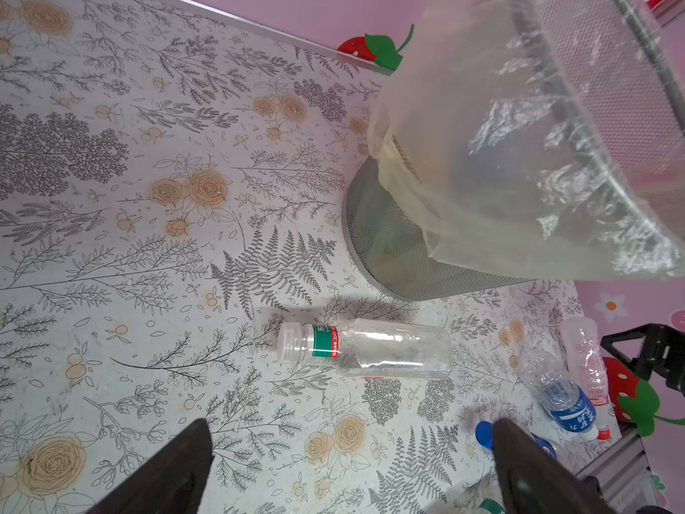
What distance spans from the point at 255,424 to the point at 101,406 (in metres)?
0.131

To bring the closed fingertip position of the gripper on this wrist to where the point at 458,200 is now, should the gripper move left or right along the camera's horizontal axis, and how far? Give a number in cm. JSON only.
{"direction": "right", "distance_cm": 6.8}

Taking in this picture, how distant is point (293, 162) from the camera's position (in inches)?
15.56

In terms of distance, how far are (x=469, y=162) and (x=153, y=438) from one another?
329mm

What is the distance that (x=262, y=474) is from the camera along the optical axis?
11.18 inches

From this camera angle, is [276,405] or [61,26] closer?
[276,405]

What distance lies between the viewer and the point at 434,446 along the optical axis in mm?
363

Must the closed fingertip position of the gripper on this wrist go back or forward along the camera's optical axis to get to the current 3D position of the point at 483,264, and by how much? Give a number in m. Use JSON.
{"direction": "forward", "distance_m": 0.113}

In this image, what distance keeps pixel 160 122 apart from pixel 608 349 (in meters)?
0.644

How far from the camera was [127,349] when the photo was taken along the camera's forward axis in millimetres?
271

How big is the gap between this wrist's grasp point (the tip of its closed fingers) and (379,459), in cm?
29.7

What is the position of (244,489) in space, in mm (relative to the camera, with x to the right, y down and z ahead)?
(-93, 210, 275)

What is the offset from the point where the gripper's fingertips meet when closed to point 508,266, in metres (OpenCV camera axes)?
(0.112, -0.047, 0.102)

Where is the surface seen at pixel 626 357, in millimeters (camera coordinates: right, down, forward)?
(382, 127, 362)

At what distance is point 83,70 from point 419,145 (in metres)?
0.372

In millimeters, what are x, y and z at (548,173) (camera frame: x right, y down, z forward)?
(105, -40, 142)

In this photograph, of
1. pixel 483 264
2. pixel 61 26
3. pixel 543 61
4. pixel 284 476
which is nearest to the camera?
pixel 543 61

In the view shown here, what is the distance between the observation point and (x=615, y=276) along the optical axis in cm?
16.1

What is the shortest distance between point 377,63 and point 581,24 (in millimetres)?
348

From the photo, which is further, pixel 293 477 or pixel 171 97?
pixel 171 97

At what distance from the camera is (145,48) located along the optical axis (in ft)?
1.173

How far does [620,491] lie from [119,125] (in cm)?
92.2

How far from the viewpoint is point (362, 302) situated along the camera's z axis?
0.379m

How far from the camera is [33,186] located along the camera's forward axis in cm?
27.9

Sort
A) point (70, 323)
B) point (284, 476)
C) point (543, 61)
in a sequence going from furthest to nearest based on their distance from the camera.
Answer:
point (284, 476), point (70, 323), point (543, 61)

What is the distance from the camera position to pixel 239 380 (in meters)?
0.299

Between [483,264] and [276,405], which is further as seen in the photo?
[276,405]
